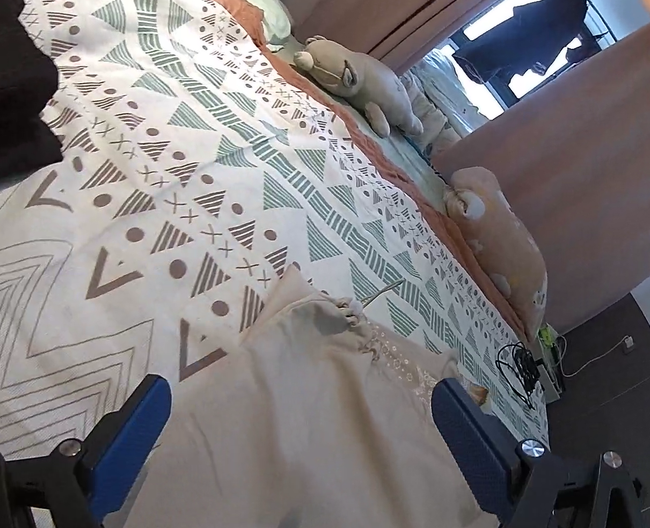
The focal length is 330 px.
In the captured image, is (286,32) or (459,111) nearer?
(286,32)

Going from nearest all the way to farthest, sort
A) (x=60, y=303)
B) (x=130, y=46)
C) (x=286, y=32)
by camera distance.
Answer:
(x=60, y=303), (x=130, y=46), (x=286, y=32)

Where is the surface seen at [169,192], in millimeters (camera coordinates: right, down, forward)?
(-140, -67, 272)

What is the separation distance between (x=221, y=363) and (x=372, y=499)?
17.2 cm

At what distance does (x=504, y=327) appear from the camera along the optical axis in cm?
82.1

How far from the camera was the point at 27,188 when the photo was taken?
15.4 cm

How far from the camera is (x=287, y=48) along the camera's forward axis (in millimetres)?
1012

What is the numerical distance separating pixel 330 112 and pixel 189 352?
2.091ft

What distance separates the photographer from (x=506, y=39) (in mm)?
1256

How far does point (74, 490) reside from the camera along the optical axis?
0.041 meters

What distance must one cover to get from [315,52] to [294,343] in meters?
0.955

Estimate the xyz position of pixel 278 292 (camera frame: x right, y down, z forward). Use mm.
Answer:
(-41, 25, 290)

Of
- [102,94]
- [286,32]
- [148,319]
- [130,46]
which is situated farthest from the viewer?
[286,32]

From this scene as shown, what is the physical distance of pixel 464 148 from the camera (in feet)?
4.472

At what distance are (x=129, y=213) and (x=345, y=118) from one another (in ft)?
2.383

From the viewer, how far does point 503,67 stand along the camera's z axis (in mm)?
1392

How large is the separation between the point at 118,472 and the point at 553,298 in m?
2.096

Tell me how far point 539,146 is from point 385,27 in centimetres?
88.1

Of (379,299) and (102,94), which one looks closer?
(102,94)

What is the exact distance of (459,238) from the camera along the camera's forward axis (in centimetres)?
90.2

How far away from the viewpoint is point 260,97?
551 millimetres

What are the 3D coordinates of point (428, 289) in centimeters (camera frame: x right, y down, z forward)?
(18.6, 4.4, 57.5)

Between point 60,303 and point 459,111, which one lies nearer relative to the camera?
point 60,303
